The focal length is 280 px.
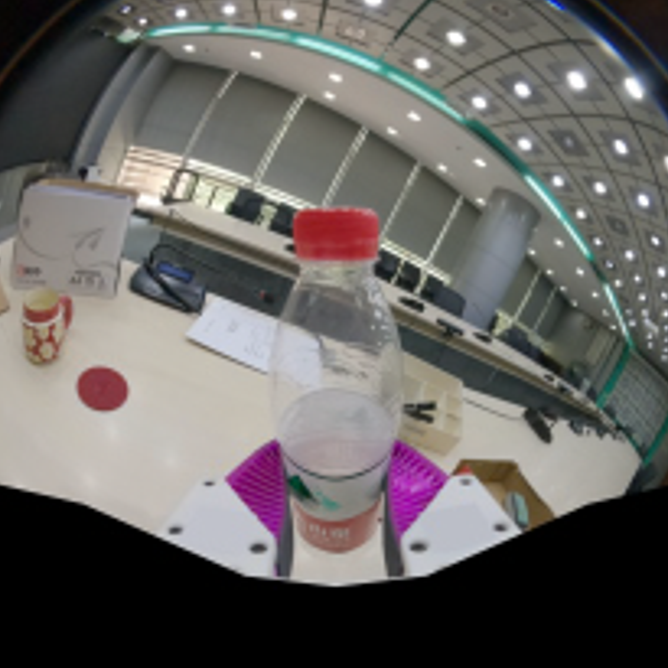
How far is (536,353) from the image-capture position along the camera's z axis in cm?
402.9

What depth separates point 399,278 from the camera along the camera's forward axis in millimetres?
5800

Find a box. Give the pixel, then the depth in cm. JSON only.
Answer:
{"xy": [496, 487], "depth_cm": 50.5}

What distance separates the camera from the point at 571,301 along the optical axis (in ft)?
22.244

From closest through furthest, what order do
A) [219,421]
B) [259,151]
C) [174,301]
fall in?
[219,421]
[174,301]
[259,151]

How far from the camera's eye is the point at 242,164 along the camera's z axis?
159.87 inches

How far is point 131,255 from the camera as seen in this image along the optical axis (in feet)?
9.149

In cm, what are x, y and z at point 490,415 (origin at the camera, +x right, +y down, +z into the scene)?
(56.6, 29.9, 89.2)

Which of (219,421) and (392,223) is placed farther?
(392,223)

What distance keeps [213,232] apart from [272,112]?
389.5 cm

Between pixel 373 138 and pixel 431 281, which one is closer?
pixel 373 138

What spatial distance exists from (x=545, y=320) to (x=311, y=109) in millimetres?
9124

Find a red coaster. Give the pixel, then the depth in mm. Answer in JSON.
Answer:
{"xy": [102, 389], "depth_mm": 298}

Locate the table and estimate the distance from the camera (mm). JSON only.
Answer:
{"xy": [167, 421], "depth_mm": 331}

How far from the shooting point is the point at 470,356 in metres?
2.375

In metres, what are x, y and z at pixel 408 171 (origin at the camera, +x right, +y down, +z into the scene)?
(1.524, -3.317, 4.981)

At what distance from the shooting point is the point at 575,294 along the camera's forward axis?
614.6 cm

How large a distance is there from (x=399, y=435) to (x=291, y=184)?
4.992m

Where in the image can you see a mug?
(47, 324)

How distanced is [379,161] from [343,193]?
101.1 centimetres

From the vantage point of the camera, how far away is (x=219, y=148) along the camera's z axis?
3769 millimetres
